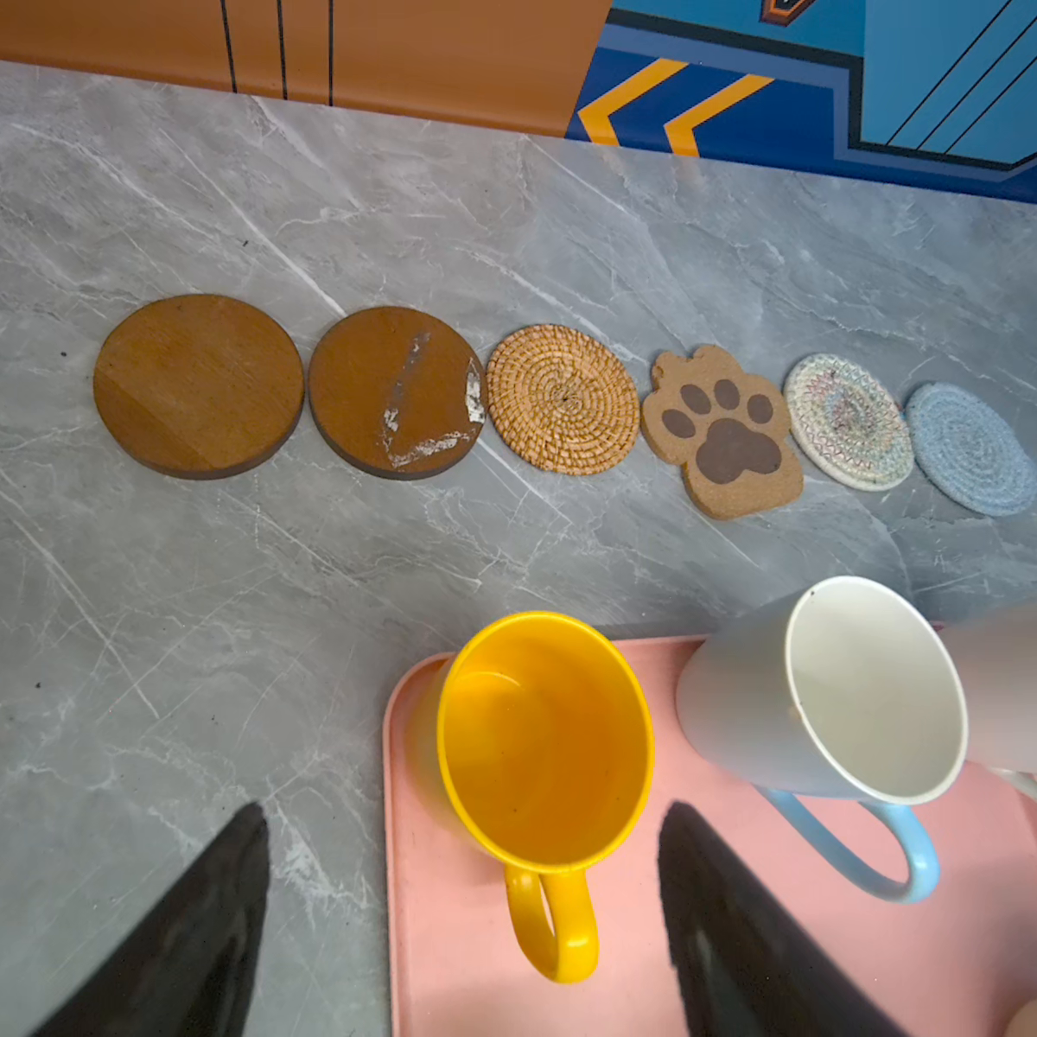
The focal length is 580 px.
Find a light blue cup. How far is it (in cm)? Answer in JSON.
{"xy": [818, 693], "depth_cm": 29.6}
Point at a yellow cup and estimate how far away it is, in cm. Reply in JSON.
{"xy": [542, 710], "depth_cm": 29.2}
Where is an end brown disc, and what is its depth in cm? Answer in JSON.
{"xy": [196, 379], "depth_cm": 32.5}
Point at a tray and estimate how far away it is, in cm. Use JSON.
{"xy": [997, 941], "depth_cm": 31.3}
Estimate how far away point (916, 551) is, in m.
0.404
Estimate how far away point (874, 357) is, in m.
0.469
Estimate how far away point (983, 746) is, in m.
0.305
